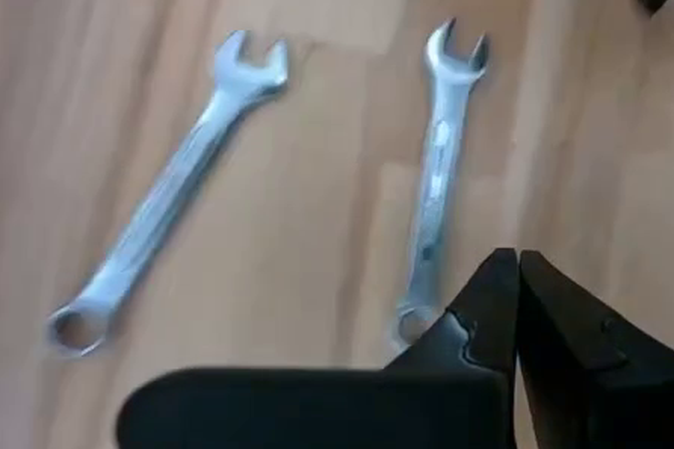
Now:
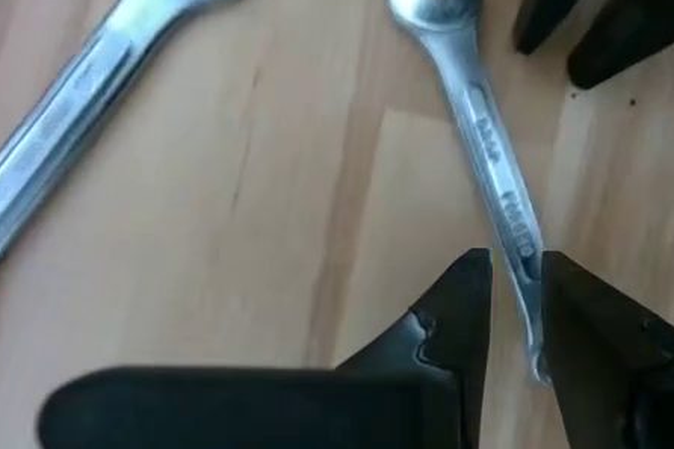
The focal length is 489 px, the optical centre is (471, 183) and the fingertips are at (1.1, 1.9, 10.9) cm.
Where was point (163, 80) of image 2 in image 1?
[233, 154]
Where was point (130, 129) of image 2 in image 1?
[213, 189]
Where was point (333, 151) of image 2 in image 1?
[348, 193]
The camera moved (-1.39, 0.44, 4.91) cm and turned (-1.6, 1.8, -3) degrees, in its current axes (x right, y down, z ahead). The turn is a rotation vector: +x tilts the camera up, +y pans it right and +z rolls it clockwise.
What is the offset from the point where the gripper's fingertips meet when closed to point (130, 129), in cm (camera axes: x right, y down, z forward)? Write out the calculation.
Match in image 1: (213, 189)
Lens distortion: small
Without the rotation = (213, 189) rotated by (1.6, -1.8, 3) degrees = (193, 161)
Disparity in x = 193 − 130 = 63 px
Pixels from centre = 193 − 471 = -278 px
Depth = (focal length × move right − pixels from centre × move ahead) / disparity = (489 × (-1.39) − (-278) × 4.91) / 63 = (-679.71 − (-1364.98)) / 63 = 685.27 / 63 = 10.9 cm
Right of the camera = (x − centre x) × depth / focal length = (130 − 471) × 10.9 / 489 = -7.6 cm
Down from the camera = (y − centre y) × depth / focal length = (129 − 183) × 10.9 / 489 = -1.2 cm
From the fingertips = (right, down, depth) − fingertips = (-7.6, -1.2, 10.9) − (1.1, 1.9, 10.9) = (-8.7, -3.1, 0.0) cm
Would the fingertips close on that exact spot? no
